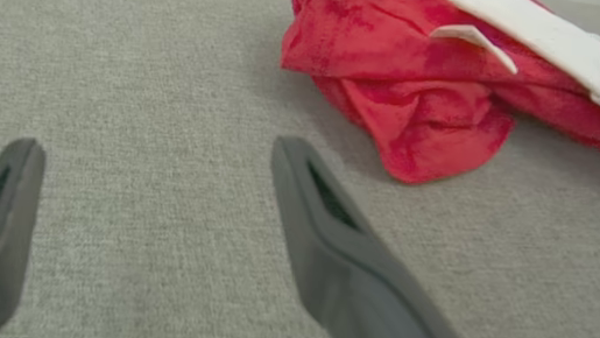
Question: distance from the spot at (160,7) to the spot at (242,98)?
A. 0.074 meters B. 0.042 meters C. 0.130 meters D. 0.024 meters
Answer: A.

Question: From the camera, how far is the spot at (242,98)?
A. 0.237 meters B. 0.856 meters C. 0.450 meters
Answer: A.

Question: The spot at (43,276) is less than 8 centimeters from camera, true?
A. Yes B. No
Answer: B.

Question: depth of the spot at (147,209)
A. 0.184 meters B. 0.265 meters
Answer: A.

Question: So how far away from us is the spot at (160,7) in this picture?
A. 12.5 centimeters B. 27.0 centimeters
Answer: B.

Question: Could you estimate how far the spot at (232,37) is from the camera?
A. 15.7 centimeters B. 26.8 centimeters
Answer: B.

